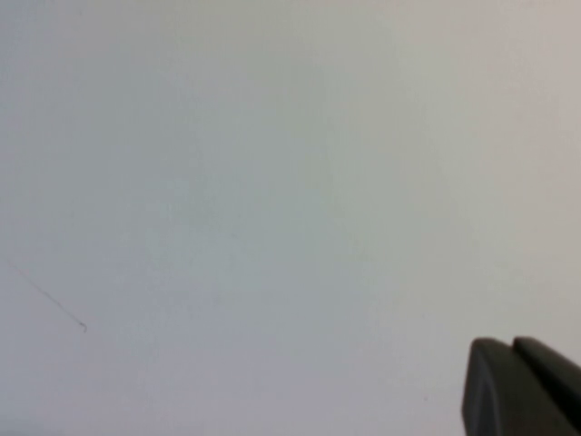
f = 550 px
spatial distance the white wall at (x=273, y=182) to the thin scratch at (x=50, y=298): 10.5 inches
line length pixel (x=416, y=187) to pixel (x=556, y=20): 7.6 inches
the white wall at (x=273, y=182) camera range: 21.4 inches
